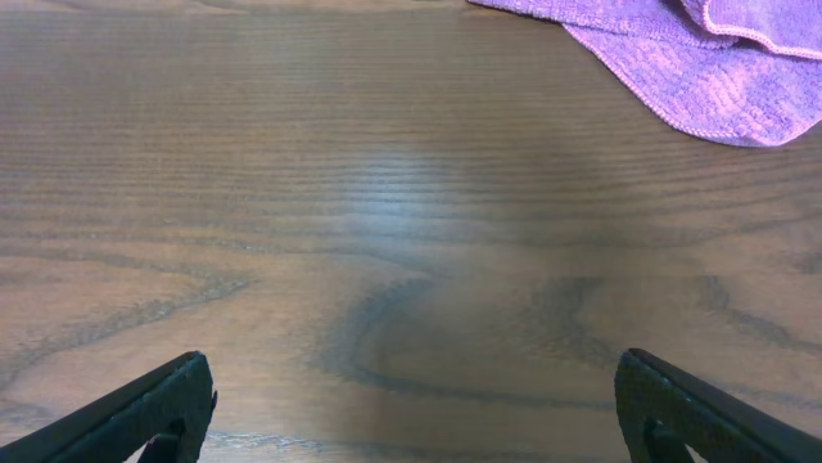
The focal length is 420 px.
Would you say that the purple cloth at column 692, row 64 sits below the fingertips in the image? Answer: no
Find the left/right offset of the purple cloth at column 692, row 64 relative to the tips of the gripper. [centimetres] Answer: right by 16.5 centimetres
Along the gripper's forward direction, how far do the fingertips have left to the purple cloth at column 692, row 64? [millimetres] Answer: 188 millimetres
